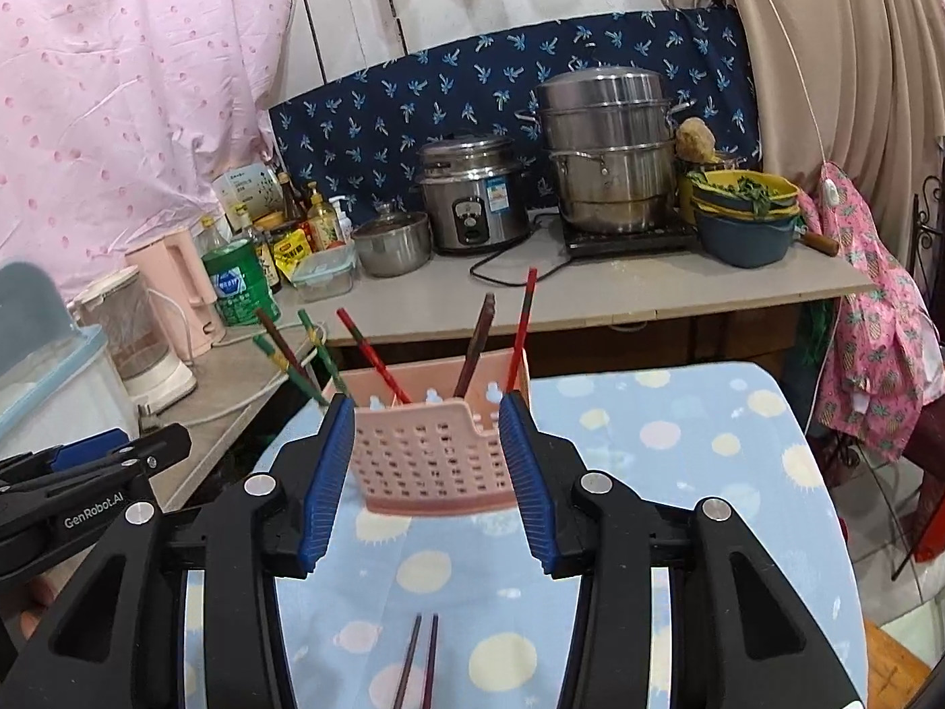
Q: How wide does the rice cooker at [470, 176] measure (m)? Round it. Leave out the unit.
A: 0.23
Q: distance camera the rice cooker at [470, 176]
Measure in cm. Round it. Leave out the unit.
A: 87
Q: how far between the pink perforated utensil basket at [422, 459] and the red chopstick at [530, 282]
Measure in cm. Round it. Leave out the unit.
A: 18
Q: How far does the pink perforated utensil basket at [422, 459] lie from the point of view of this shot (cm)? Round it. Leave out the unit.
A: 36
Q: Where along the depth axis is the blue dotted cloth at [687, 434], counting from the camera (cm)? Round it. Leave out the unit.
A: 38
